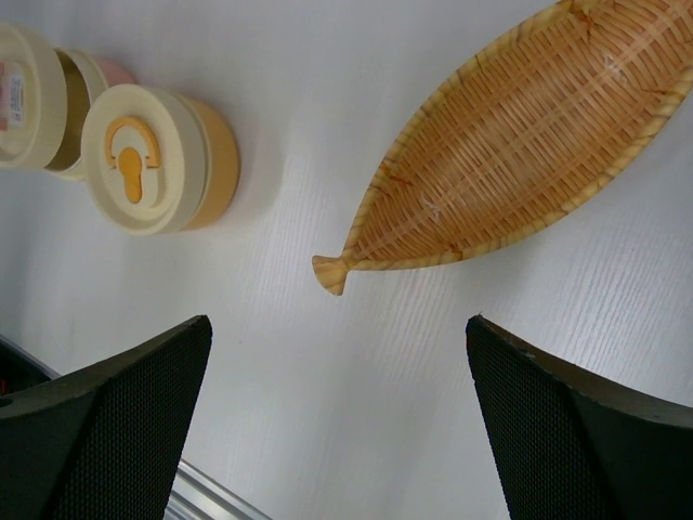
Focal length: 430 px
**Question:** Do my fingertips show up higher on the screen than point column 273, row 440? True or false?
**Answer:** True.

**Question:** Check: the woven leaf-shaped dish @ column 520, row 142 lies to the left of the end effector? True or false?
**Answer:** false

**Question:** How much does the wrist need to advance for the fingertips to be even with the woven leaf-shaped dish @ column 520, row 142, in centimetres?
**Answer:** 15.0cm.

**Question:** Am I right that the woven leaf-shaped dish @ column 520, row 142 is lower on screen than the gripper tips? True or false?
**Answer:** False.

